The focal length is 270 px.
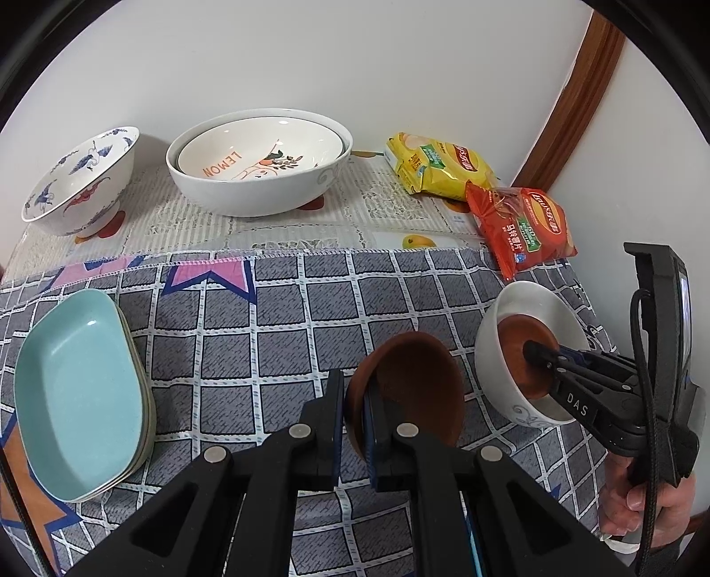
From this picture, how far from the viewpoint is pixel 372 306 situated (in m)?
0.218

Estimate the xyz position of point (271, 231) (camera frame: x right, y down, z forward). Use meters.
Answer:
(-0.073, -0.071, 0.237)

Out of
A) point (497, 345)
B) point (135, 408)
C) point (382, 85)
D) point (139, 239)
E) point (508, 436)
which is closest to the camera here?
point (135, 408)

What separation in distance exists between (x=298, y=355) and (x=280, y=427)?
0.053 m

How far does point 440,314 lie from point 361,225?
0.382 ft

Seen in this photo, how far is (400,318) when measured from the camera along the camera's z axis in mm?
219

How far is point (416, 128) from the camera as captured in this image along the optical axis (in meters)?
0.359

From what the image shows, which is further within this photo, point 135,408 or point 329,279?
point 329,279

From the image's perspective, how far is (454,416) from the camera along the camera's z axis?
12.1cm

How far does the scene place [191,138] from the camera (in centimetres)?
22.9

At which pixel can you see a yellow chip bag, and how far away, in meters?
(439, 166), 0.292 meters

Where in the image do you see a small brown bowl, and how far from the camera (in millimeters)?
(412, 391), 133 millimeters

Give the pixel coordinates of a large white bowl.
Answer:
(266, 177)

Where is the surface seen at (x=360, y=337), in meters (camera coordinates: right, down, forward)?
(0.008, 0.022, 0.206)

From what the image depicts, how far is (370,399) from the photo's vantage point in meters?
0.093

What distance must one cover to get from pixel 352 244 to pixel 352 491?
19.9cm

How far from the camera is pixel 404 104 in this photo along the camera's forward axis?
0.319 meters

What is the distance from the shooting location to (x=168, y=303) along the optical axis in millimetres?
181

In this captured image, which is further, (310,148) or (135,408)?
(310,148)

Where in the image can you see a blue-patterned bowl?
[84,182]

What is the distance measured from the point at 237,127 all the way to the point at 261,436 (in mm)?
342
